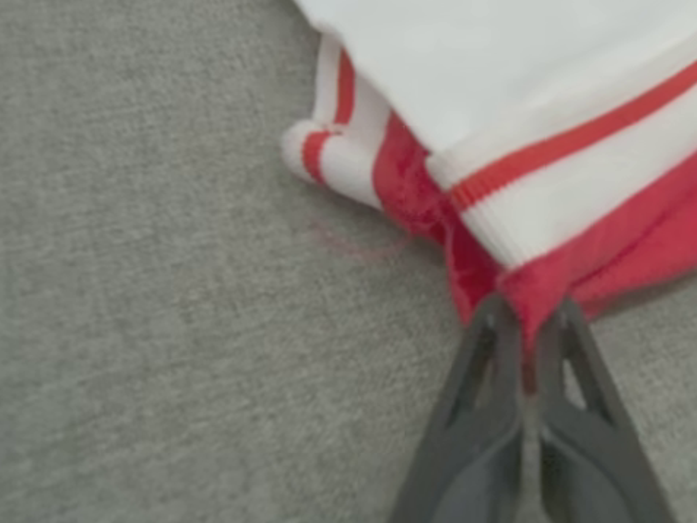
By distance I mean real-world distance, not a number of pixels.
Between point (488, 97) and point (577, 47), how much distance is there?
2.4 centimetres

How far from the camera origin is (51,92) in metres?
0.144

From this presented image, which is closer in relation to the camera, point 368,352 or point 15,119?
point 368,352

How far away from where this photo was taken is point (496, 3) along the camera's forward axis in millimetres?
142

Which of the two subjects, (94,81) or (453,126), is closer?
(453,126)

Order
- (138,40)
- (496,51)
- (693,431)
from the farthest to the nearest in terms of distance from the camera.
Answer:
(138,40)
(496,51)
(693,431)

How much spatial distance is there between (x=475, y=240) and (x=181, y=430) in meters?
0.049

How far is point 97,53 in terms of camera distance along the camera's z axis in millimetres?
151

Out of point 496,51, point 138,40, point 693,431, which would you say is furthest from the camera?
point 138,40

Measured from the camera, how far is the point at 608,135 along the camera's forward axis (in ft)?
0.366

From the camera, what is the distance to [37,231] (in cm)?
12.4

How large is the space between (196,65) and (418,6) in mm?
44

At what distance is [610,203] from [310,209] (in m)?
0.050

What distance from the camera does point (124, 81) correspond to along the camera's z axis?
14.6cm

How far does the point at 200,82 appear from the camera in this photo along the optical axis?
14.5 cm

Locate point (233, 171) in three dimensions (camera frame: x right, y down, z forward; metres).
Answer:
(-0.019, -0.015, 0.131)

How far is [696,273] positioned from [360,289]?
0.194 feet

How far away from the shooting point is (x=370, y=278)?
4.61 inches

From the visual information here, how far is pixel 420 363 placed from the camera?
0.108m

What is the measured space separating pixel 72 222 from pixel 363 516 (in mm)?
66

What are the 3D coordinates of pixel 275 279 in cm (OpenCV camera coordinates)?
(-1.1, 0.3, 11.8)

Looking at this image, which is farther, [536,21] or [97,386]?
[536,21]

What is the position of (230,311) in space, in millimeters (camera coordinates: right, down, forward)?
(-17, 8, 114)
